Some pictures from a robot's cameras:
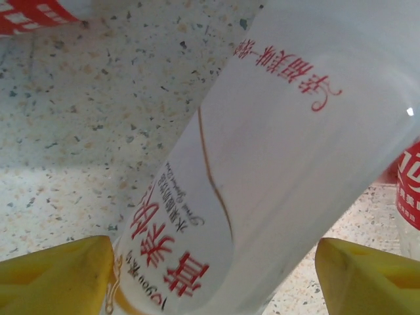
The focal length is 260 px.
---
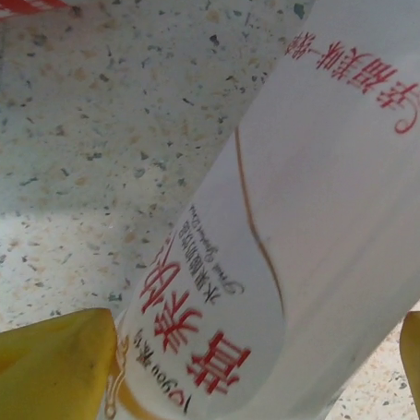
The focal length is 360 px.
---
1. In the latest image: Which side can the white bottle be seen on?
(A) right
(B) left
A
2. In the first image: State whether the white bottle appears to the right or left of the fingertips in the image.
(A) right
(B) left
A
